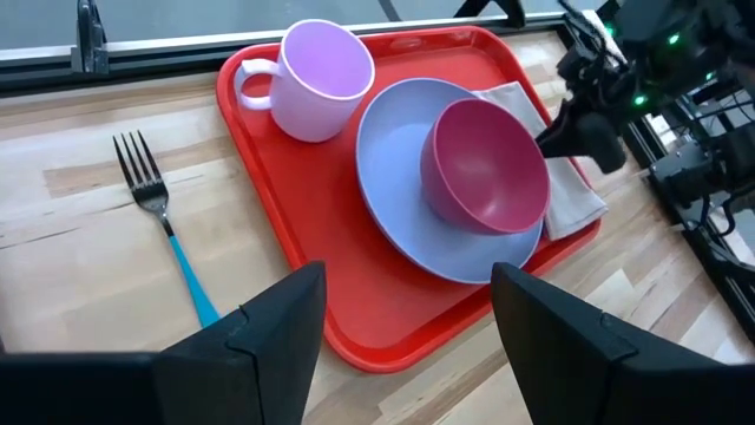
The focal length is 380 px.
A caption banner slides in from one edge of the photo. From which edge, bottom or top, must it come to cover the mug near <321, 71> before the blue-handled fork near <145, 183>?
top
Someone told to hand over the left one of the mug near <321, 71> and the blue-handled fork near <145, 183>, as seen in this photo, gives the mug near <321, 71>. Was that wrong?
yes
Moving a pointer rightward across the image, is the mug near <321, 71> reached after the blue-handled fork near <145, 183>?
yes
